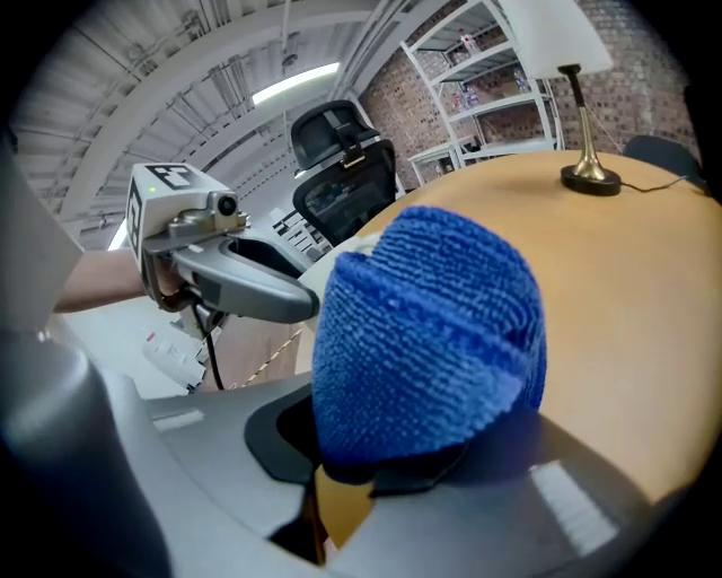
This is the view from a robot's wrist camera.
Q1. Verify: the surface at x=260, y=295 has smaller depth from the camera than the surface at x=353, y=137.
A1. Yes

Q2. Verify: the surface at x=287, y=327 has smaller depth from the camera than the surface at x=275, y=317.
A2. No

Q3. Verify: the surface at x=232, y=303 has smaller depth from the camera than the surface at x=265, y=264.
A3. Yes

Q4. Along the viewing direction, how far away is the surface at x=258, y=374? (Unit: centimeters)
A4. Looks like 151.1 centimeters.

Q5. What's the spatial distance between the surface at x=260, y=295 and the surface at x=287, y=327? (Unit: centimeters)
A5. 204.3 centimeters

